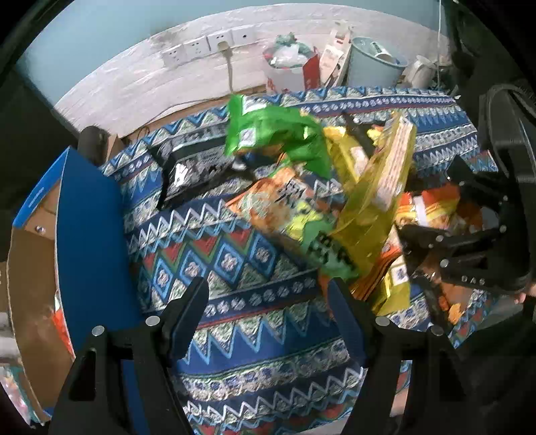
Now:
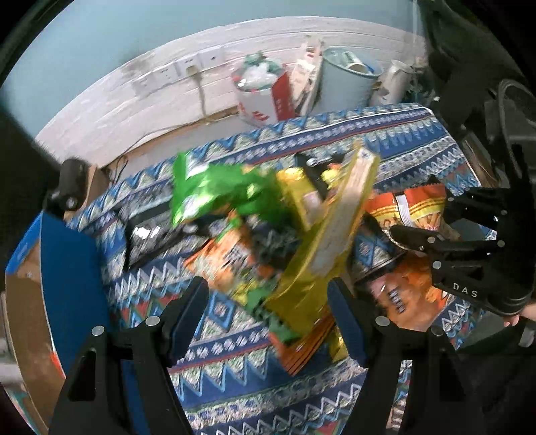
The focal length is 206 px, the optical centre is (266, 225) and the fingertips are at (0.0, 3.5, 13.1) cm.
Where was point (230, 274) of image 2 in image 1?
[285, 208]
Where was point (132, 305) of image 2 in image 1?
[160, 249]
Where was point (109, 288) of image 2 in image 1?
[132, 236]
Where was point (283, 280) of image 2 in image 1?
[343, 214]
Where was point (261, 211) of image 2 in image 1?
[312, 156]
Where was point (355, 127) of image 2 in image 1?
[390, 102]
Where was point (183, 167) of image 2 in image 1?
[239, 105]
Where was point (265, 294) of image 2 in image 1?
[324, 228]
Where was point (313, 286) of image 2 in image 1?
[377, 219]
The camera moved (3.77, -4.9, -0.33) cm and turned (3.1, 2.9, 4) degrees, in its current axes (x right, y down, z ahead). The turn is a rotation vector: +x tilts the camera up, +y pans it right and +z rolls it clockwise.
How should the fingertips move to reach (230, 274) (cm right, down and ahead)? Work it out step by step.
Match in image 1: (285, 208)
Lens distortion: small
Without the rotation = (285, 208) rotated by (-3.1, -2.9, -4) degrees = (274, 218)
Shift in y = 218 - 274 = -56 px
Pixels from centre = 218 - 225 = -7 px
Depth = (focal length · move down - pixels from centre · move ahead) / shift = (206 · (-4.9) - (-7) · (-0.33)) / (-56) = (-1009.4 - 2.31) / (-56) = -1011.71 / (-56) = 18.1 cm
Right of the camera = (x - centre x) · depth / focal length = (230 - 266) · 18.1 / 206 = -3.2 cm
Down from the camera = (y - centre y) · depth / focal length = (274 - 225) · 18.1 / 206 = 4.3 cm
From the fingertips = (right, down, depth) - fingertips = (-3.2, 4.3, 18.1) - (0.0, 3.5, 13.1) = (-3.2, 0.8, 5.0) cm
Between the fingers? no
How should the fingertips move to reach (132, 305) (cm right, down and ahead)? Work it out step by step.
Match in image 1: (160, 249)
Lens distortion: too large to triangulate
Depth by eye ≈ 19.1 cm
Right of the camera ≈ -15.8 cm
Down from the camera ≈ 9.3 cm
From the fingertips = (right, down, depth) - fingertips = (-15.8, 9.3, 19.1) - (0.0, 3.5, 13.1) = (-15.8, 5.8, 6.0) cm
Between the fingers? no
